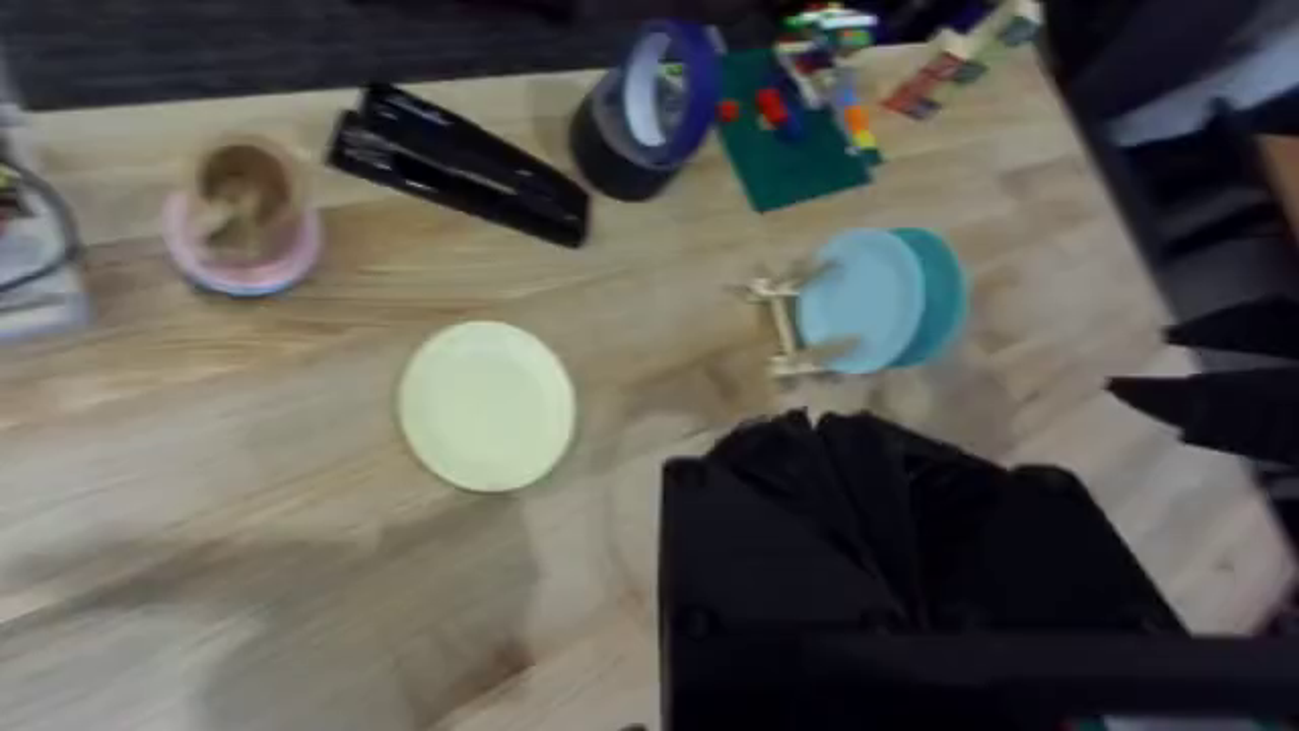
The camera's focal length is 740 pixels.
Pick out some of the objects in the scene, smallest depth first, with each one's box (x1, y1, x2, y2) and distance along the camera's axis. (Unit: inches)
brown cup: [187, 134, 306, 266]; 15.6 in
pink bowl: [162, 193, 323, 296]; 17.6 in
black stapler: [327, 83, 589, 248]; 18.6 in
cream plate: [398, 321, 576, 491]; 19.0 in
tape roll: [570, 20, 721, 201]; 21.9 in
light blue plate: [796, 229, 926, 374]; 22.3 in
light blue plate: [891, 227, 968, 368]; 22.5 in

